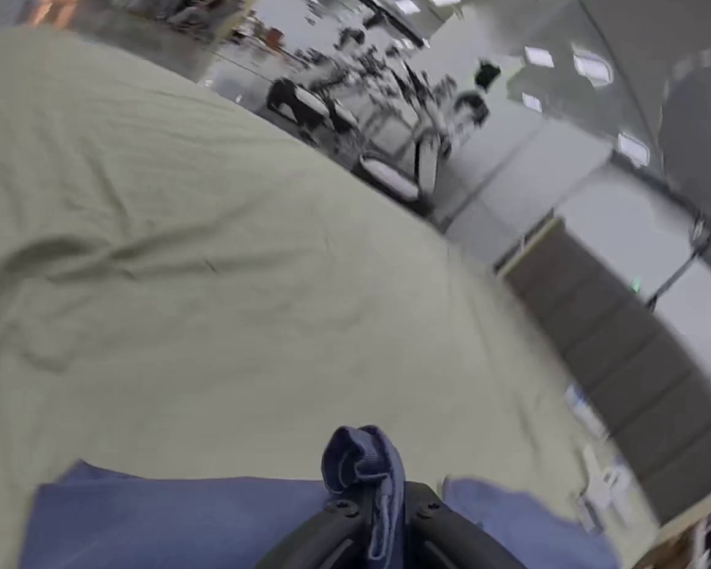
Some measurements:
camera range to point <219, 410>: 8.4 in
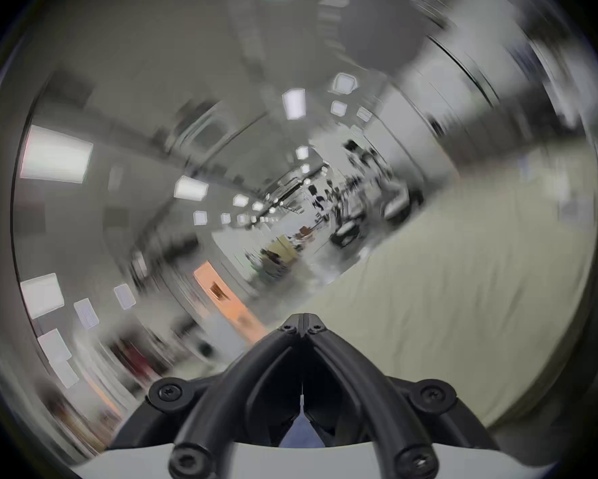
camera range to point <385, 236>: 106.7 in
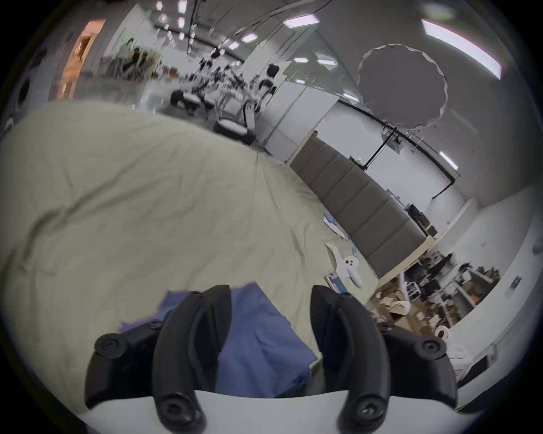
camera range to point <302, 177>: 47.7 in
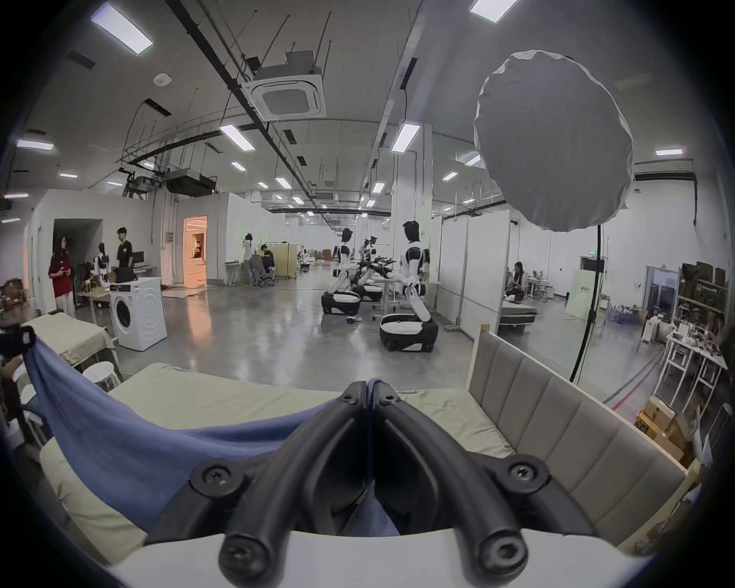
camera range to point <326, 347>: 104.9 in
